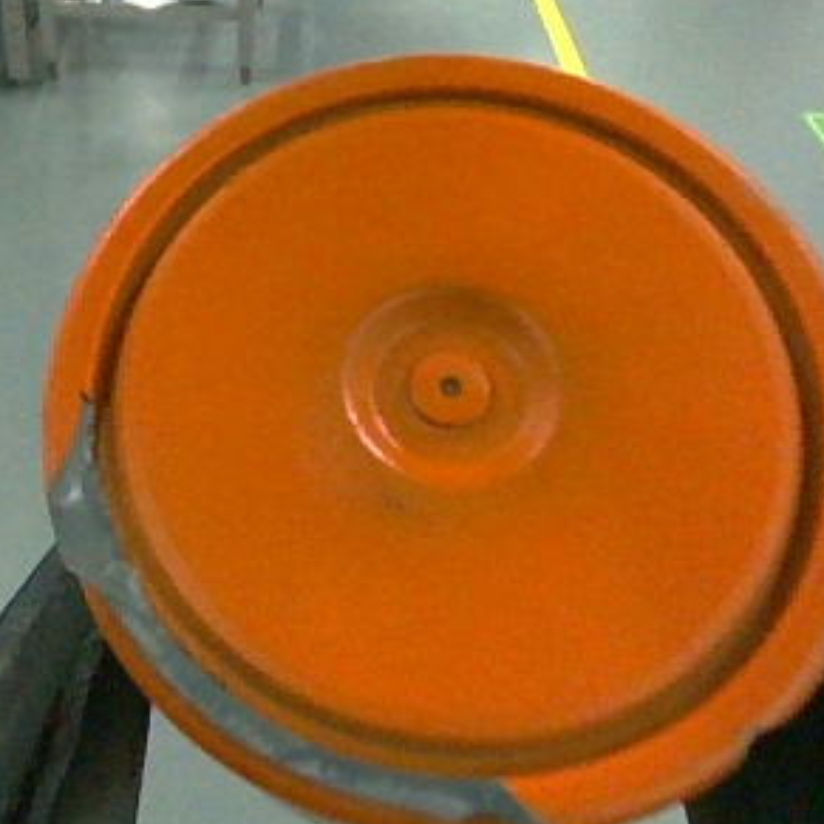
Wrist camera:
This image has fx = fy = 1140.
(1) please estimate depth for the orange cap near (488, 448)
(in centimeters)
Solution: 6.9 centimeters
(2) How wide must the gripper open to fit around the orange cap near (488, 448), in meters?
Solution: 0.047 meters
